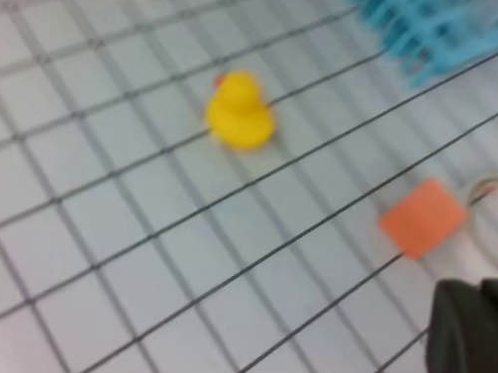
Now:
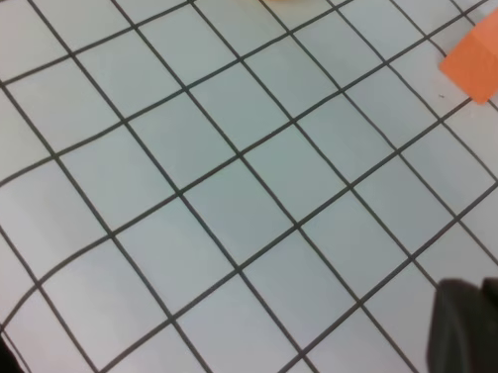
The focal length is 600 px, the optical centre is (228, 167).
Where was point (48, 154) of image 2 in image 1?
[23, 299]
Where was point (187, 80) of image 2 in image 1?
[157, 227]
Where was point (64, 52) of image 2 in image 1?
[48, 198]
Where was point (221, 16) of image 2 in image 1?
[190, 167]
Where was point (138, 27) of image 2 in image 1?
[116, 175]
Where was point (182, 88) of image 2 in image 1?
[149, 236]
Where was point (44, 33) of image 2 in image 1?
[31, 180]
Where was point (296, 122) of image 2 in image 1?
[245, 272]
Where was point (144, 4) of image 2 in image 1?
[123, 154]
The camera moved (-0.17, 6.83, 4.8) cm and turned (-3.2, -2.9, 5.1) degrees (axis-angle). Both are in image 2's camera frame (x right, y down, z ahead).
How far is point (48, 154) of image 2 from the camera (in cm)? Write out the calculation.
Match in image 1: (23, 299)
Lens distortion: small
With the camera's turn undone = (23, 299) rotated by (3.2, 2.9, -5.1) degrees = (69, 278)
Shift in y = 278 − 154 = 124 px
Pixels from centre = 278 − 167 = 111 px
Depth = (focal length × move down − pixels from centre × move ahead) ÷ shift = (600 × 6.83 − 111 × 4.8) ÷ 124 = (4098 − 532.8) ÷ 124 = 3565.2 ÷ 124 = 28.8 cm
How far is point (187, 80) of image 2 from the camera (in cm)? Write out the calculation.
Match in image 1: (157, 227)
Lens distortion: small
With the camera's turn undone = (157, 227) rotated by (3.2, 2.9, -5.1) degrees = (192, 198)
Shift in y = 198 − 80 = 118 px
Pixels from centre = 198 − 167 = 31 px
Depth = (focal length × move down − pixels from centre × move ahead) ÷ shift = (600 × 6.83 − 31 × 4.8) ÷ 118 = (4098 − 148.8) ÷ 118 = 3949.2 ÷ 118 = 33.5 cm
